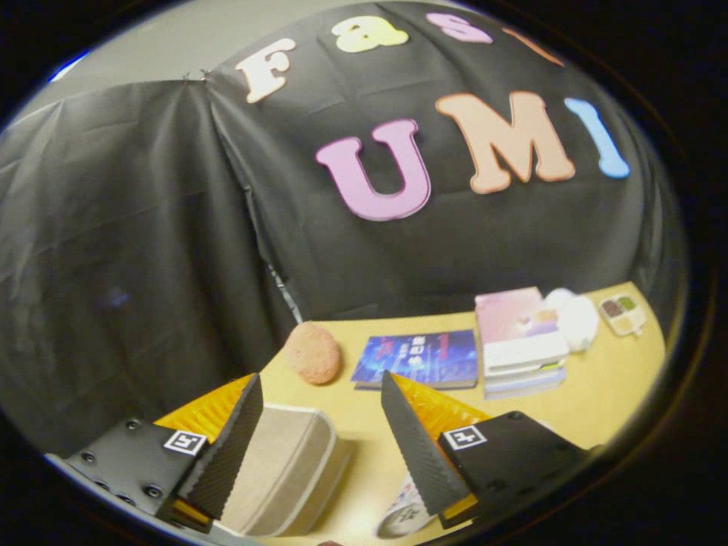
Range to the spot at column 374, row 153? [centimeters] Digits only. 63.6
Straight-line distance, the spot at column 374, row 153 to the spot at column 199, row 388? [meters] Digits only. 0.917
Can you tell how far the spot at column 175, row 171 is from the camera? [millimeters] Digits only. 553
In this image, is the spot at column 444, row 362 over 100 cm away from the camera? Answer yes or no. No
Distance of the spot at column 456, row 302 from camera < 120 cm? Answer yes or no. Yes
